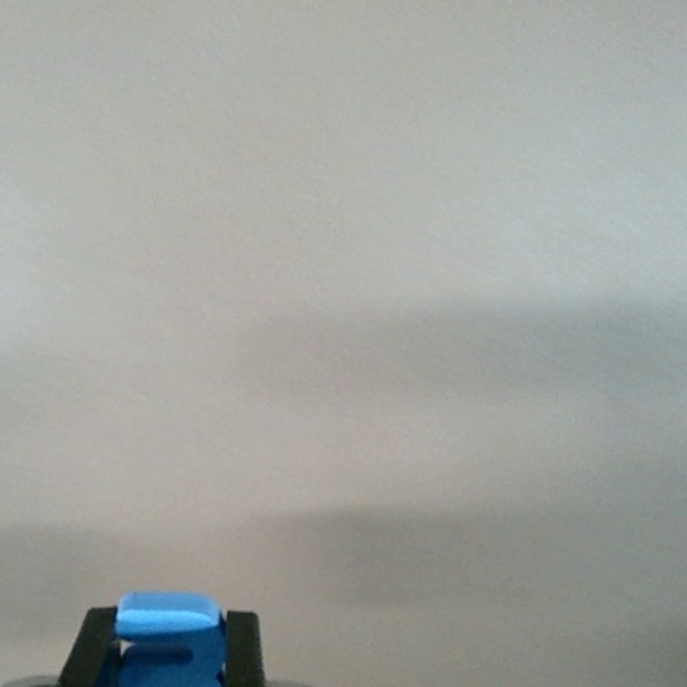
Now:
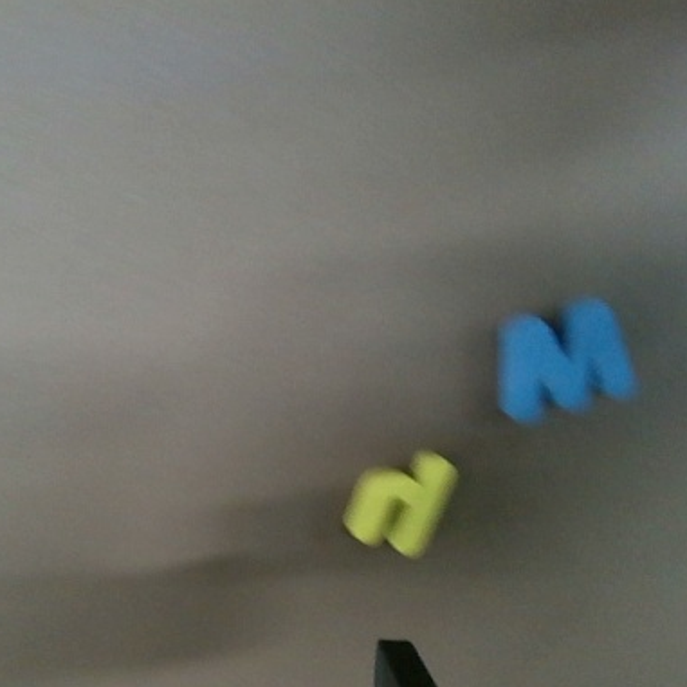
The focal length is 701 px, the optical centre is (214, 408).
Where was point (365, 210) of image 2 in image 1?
out of view
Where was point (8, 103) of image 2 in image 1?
[633, 664]
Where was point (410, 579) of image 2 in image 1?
out of view
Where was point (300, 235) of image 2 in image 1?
out of view
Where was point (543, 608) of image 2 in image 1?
out of view
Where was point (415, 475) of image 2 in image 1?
out of view
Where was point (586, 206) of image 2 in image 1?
out of view
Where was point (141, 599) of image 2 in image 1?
out of view
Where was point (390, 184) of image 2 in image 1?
out of view
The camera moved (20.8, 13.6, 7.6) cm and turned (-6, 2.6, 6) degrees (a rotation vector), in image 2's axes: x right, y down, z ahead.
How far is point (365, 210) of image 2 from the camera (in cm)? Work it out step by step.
Match in image 1: out of view, so can't triangulate
Estimated depth ≈ 20.6 cm
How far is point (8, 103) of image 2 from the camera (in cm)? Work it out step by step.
Match in image 1: (633, 664)
Lens distortion: small
Without the rotation = (633, 664) rotated by (6, -2.6, -6) degrees = (599, 538)
Disparity in x = 599 - 8 = 591 px
Pixels from centre = 599 - 214 = 385 px
Depth = (focal length · move right - pixels from centre · move ahead) / disparity = (701 · 20.8 - 385 · 7.6) / 591 = (14580.8 - 2926) / 591 = 11654.8 / 591 = 19.7 cm
